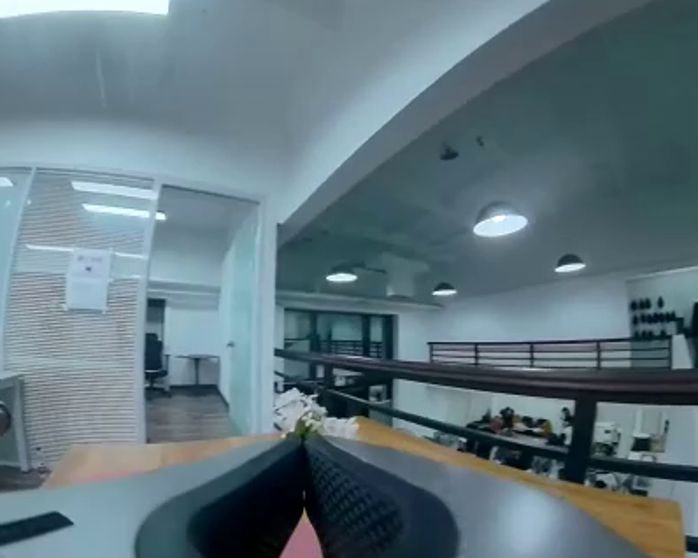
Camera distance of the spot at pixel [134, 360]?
152.0 cm
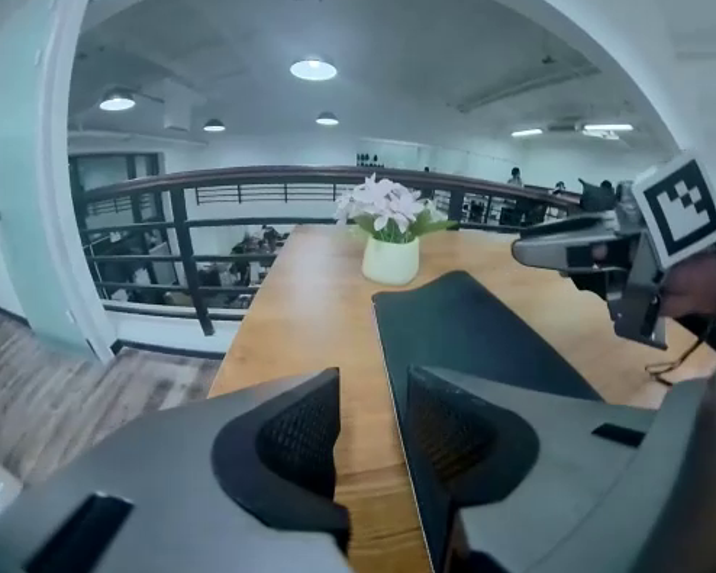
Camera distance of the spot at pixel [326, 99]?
457.1 cm
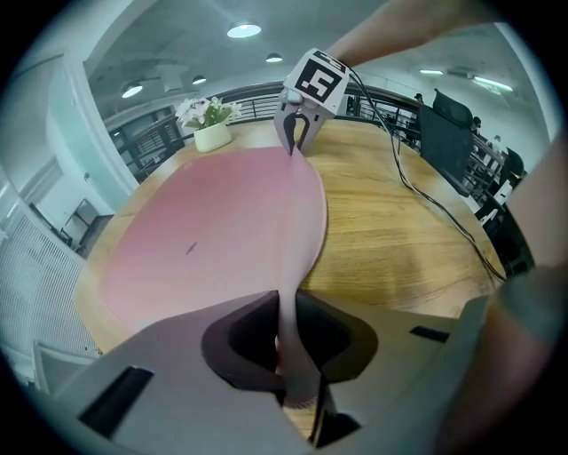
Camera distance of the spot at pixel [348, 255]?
13.8 cm
